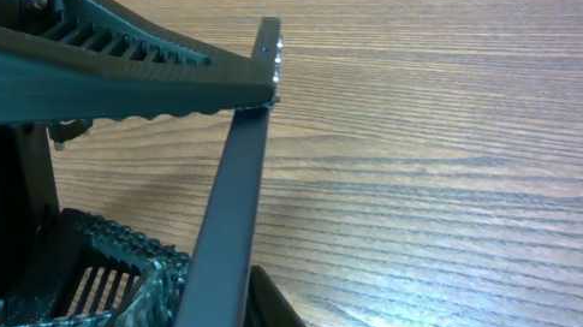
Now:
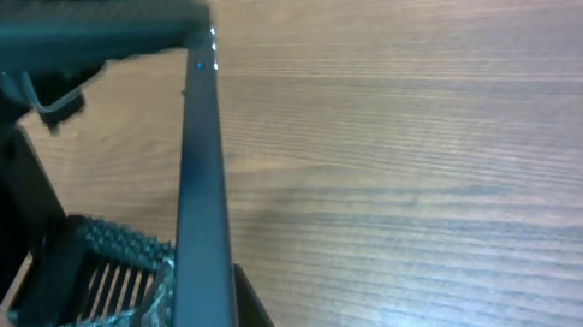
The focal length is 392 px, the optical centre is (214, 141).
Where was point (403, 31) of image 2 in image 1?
[413, 5]
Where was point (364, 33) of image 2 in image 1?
[373, 5]
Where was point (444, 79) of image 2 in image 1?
[453, 53]
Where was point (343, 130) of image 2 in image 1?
[350, 101]
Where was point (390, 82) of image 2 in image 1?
[399, 54]
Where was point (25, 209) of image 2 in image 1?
moved
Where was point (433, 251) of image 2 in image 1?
[440, 220]
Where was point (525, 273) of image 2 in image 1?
[531, 242]
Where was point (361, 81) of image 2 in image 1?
[369, 53]
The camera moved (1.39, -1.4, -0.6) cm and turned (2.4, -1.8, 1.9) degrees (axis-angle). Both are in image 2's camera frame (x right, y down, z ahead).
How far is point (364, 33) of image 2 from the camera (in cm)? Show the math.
Match in image 1: (373, 5)
Lens distortion: small
Corrected for the turn = (373, 5) rotated by (-2.4, 1.8, -1.9) degrees = (381, 16)
Parallax in x = 381 - 364 = 17 px
Pixels from centre = 381 - 214 = 167 px
Depth = (focal length * move right - pixels from centre * move ahead) / parallax = (392 * 1.39 - 167 * (-0.6)) / 17 = (544.88 - (-100.2)) / 17 = 645.08 / 17 = 37.9 cm
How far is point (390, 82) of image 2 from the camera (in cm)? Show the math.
Match in image 1: (399, 54)
Lens distortion: small
Corrected for the turn = (399, 54) rotated by (-2.4, 1.8, -1.9) degrees = (410, 64)
Parallax in x = 410 - 390 = 20 px
Pixels from centre = 410 - 214 = 196 px
Depth = (focal length * move right - pixels from centre * move ahead) / parallax = (392 * 1.39 - 196 * (-0.6)) / 20 = (544.88 - (-117.6)) / 20 = 662.48 / 20 = 33.1 cm
